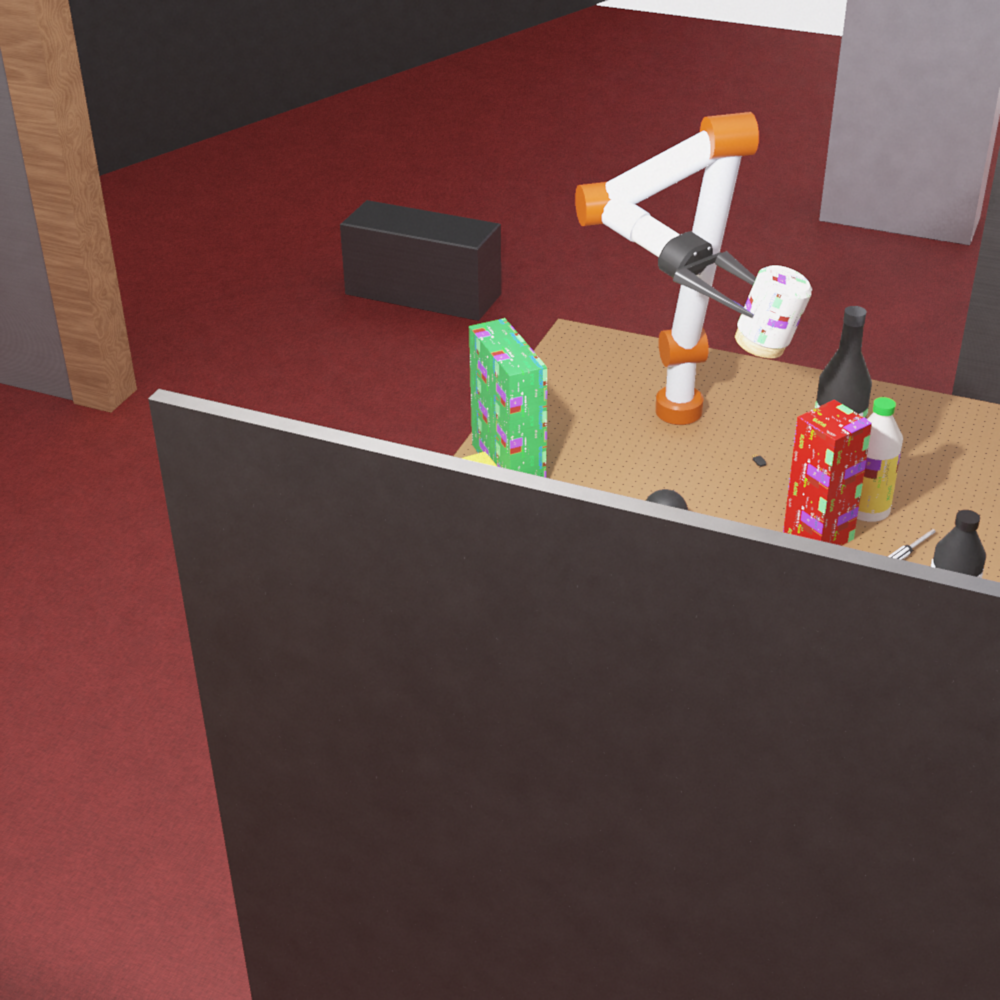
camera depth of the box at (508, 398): 2.2 meters
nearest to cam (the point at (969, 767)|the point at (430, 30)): the point at (969, 767)
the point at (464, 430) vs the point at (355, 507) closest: the point at (355, 507)
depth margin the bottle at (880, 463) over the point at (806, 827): 0.6 meters
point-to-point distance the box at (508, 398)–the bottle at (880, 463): 0.5 meters
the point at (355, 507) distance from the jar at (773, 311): 0.7 meters
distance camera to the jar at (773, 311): 2.0 meters
